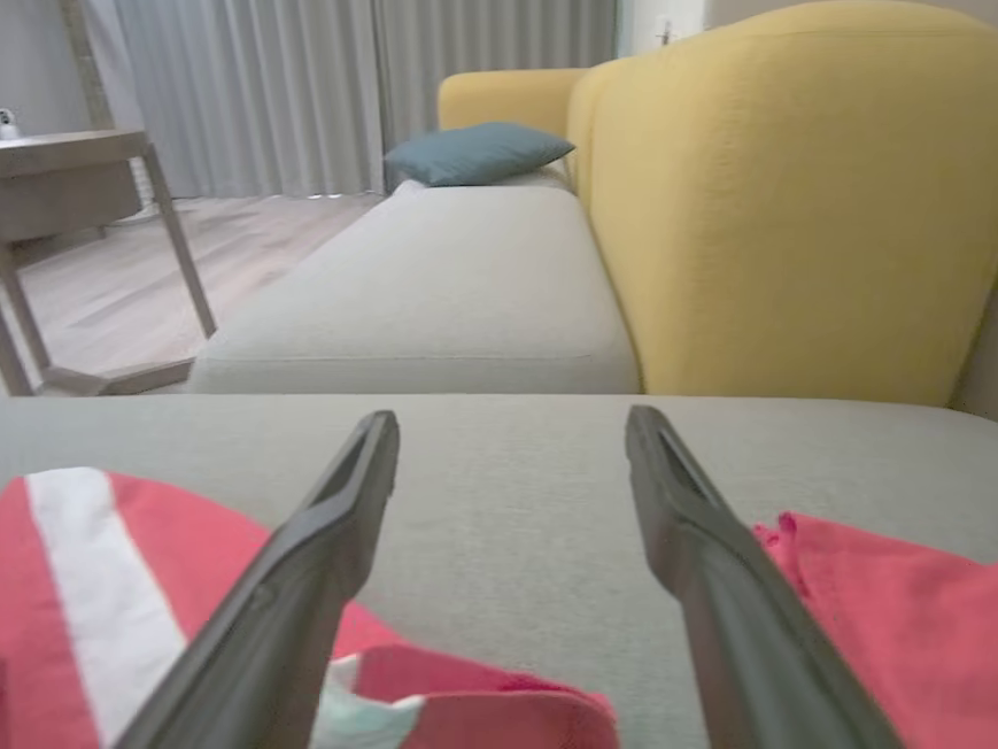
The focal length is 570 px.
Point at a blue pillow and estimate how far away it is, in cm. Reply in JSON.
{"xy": [474, 155], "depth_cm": 165.5}
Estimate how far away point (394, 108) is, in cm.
350.6
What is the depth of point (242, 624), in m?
0.065
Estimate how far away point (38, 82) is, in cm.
276.7
